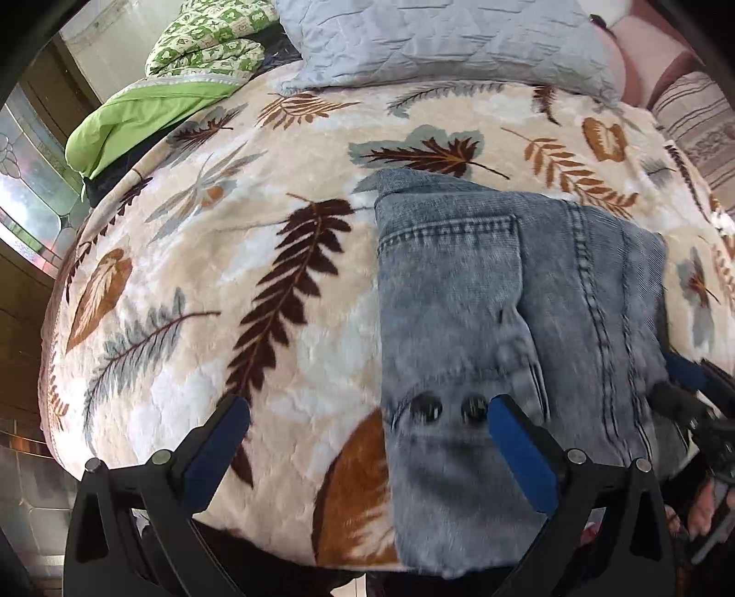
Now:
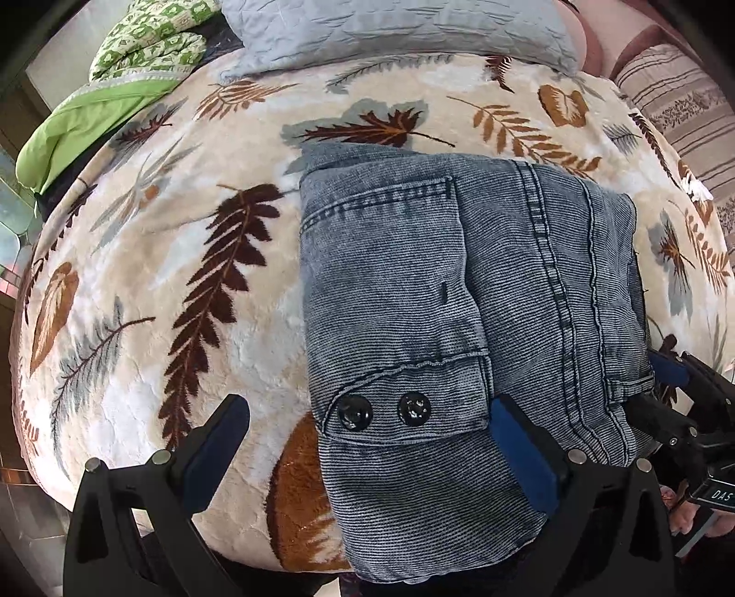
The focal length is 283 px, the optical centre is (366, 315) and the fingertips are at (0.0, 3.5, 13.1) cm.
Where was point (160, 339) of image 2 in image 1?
[224, 334]
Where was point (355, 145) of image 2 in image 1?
[426, 173]
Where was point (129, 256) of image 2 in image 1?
[193, 251]
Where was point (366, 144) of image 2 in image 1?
[434, 172]
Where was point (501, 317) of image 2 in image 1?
[550, 336]
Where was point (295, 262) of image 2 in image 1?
[366, 276]
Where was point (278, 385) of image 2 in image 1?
[346, 385]
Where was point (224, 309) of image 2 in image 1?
[295, 312]
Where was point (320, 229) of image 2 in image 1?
[401, 250]
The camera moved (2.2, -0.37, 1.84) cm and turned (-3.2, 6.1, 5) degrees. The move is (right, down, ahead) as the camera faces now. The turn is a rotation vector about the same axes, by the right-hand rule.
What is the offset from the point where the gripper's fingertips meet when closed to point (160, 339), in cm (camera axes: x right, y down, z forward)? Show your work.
Match in image 1: (224, 334)
Lens distortion: too large to triangulate
Depth ≈ 15.5 cm
Right of the camera ≈ -14.1 cm
Down from the camera ≈ 1.6 cm
Offset = (right, down, depth) - fingertips = (-14.1, 1.6, 15.5) - (0.0, 3.5, 13.1) = (-14.1, -1.9, 2.4) cm
Between the fingers? no
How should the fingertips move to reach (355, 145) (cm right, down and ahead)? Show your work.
Match in image 1: (426, 173)
Lens distortion: too large to triangulate
Depth ≈ 15.4 cm
Right of the camera ≈ -0.7 cm
Down from the camera ≈ -10.7 cm
Offset = (right, down, depth) - fingertips = (-0.7, -10.7, 15.4) - (0.0, 3.5, 13.1) = (-0.7, -14.2, 2.3) cm
Between the fingers? no
